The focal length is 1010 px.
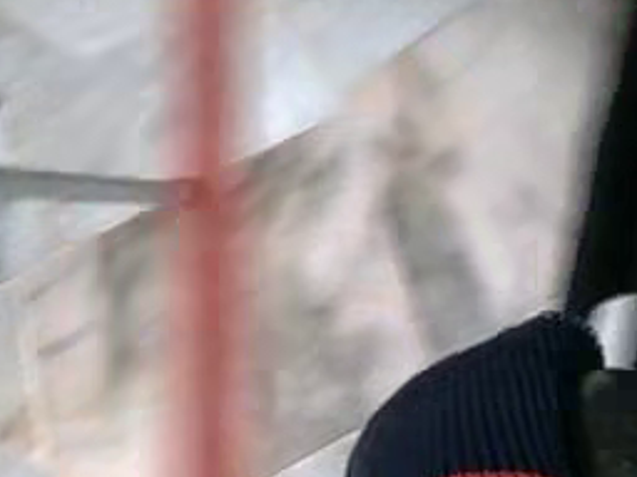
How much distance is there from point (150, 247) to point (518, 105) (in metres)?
0.36

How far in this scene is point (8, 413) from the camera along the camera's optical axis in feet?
2.89

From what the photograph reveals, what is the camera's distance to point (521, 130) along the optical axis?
90.0 centimetres

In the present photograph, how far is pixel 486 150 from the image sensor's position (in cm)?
90.0

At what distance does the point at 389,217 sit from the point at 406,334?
4.51 inches

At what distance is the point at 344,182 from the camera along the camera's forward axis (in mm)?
919

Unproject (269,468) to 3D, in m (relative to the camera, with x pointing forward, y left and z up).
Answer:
(0.798, 0.038, -0.184)

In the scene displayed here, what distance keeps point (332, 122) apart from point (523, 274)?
243 mm

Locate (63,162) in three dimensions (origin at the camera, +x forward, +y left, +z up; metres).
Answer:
(1.008, 0.244, 0.071)

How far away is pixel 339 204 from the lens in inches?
35.77

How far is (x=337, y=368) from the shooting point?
2.718 ft

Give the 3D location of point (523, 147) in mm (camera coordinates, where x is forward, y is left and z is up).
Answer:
(891, -182, 78)

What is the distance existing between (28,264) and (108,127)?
159 millimetres

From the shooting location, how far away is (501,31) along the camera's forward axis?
37.89 inches

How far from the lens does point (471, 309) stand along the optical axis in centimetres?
82.6

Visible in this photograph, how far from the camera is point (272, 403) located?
82.7cm

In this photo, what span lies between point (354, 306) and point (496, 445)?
78.5cm
